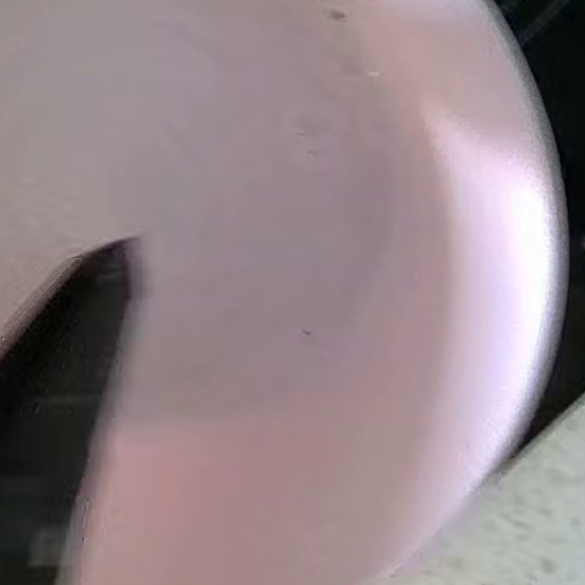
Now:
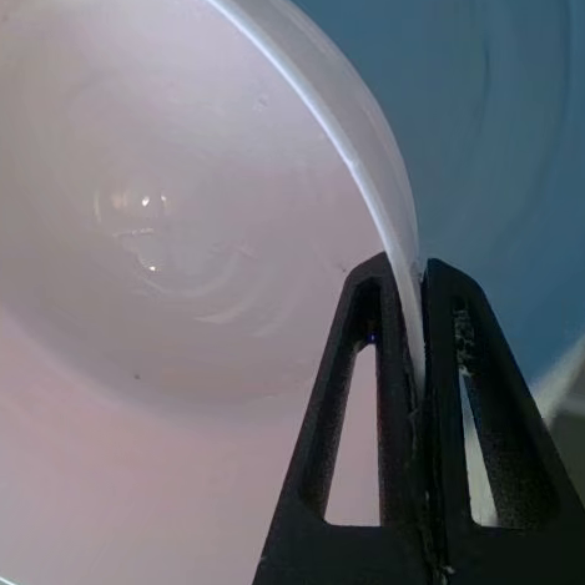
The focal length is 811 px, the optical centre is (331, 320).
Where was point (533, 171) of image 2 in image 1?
out of view
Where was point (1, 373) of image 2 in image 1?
out of view
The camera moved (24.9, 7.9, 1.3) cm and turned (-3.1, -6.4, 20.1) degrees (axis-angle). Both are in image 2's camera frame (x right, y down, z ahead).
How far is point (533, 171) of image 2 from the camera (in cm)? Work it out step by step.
Same point in image 1: out of view, so can't triangulate
Estimated depth ≈ 22.2 cm
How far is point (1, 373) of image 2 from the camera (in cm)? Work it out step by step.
Same point in image 1: out of view, so can't triangulate
Estimated depth ≈ 19.0 cm
